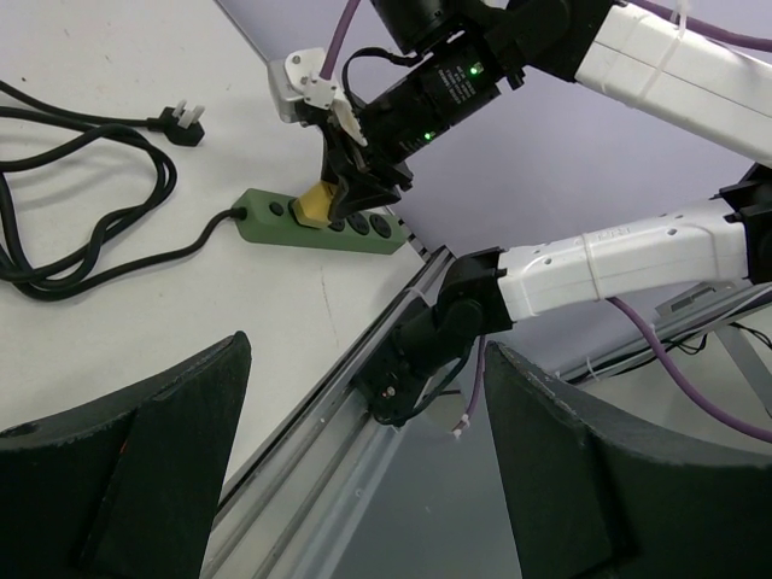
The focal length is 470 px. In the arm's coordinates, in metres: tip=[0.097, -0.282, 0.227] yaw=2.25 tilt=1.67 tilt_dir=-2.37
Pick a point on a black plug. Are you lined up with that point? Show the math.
Black plug: at (183, 117)
Spot straight below the gripper: (103, 532)
Gap right in the picture: about -0.094 m (as if seen from straight overhead; perspective puts the point's pixel right of the landing spot)
Gap up in the picture: about 0.350 m
Picture right, in the arm's axes = (cos(yaw), sin(yaw)) = (cos(2.25), sin(2.25)) = (-0.628, 0.778)
Picture up, in the arm's axes = (-sin(yaw), cos(yaw)) = (-0.778, -0.628)
Move = gap right * picture right + gap up * picture up = -0.094 * (-0.628, 0.778) + 0.350 * (-0.778, -0.628) = (-0.213, -0.293) m
New position = tip + move = (0.097, -0.282) + (-0.213, -0.293) = (-0.116, -0.575) m
Distance to move = sqrt((-0.213)^2 + (-0.293)^2) = 0.362 m
Lined up (within 0.02 m)? 0.362 >= 0.02, so no
